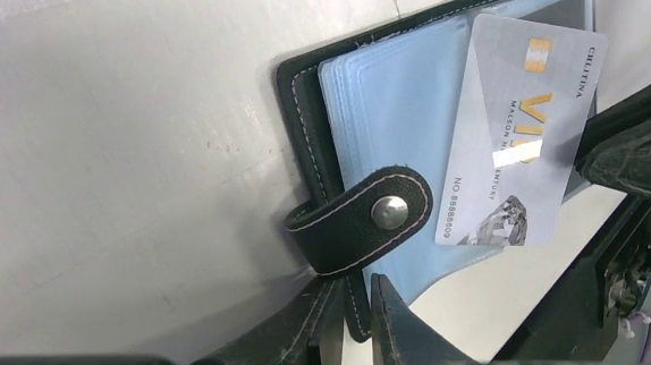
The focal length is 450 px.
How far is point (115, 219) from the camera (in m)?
0.101
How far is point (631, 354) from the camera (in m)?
0.486
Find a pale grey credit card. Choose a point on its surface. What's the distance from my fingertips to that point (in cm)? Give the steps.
Where the fingertips would meet: pixel (354, 278), depth ≈ 15.0 cm
Pale grey credit card: pixel (515, 141), depth ≈ 17.2 cm
Forward = object depth − fingertip depth = 17.2 − 15.0 = 2.2 cm
Right of the fingertips ≈ 6.2 cm
Down from the fingertips ≈ -5.1 cm
Straight-line distance = √(forward² + right² + down²) = √(2.2² + 6.2² + (-5.1)²) = 8.3 cm
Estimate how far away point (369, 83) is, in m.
0.128
